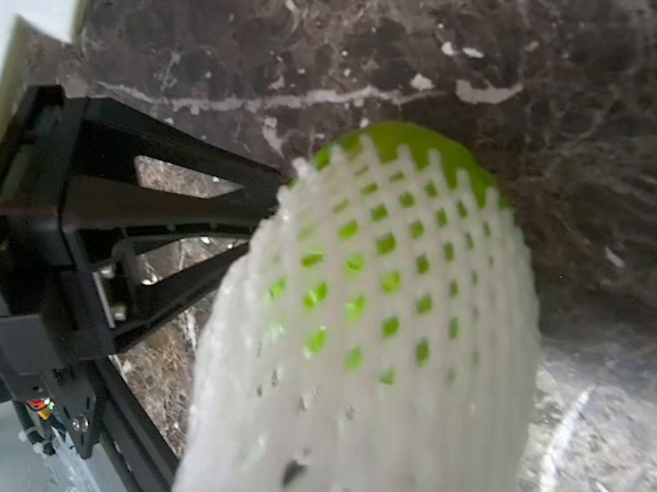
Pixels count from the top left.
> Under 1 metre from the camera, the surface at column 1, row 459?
yep
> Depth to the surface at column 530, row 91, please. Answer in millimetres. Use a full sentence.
From where the picture was taken, the surface at column 530, row 91 is about 154 millimetres away.
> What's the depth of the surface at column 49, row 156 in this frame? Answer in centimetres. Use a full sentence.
The surface at column 49, row 156 appears at a camera distance of 14.8 centimetres.
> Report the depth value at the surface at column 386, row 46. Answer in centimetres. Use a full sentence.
Relative to the camera, the surface at column 386, row 46 sits at a depth of 18.3 centimetres.
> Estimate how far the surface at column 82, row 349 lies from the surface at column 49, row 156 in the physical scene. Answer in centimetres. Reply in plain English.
Straight-line distance, the surface at column 49, row 156 to the surface at column 82, row 349: 6.3 centimetres.
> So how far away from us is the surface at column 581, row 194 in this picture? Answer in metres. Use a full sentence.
Along the camera's viewing axis, the surface at column 581, row 194 is 0.148 metres out.
